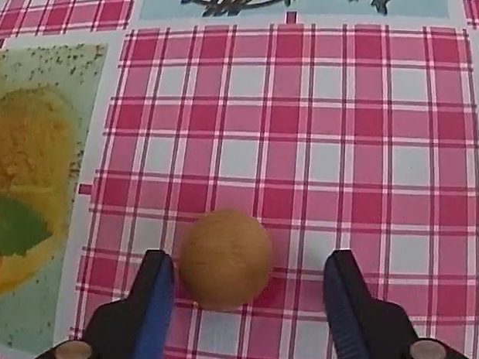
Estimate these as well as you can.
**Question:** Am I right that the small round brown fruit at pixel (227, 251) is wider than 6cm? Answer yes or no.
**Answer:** No.

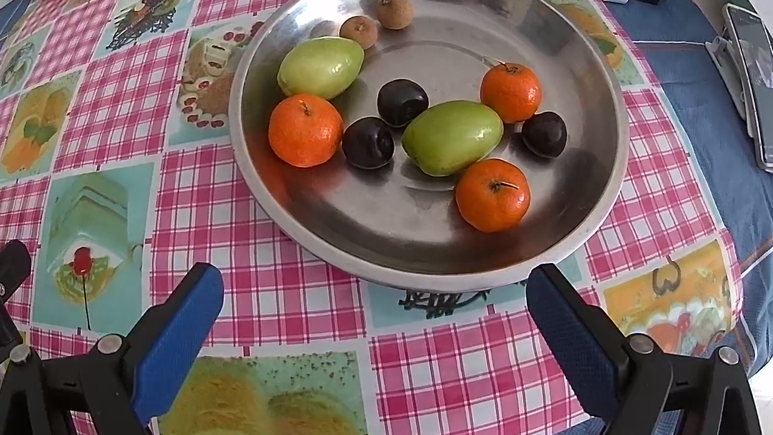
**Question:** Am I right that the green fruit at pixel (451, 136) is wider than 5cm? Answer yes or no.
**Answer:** No.

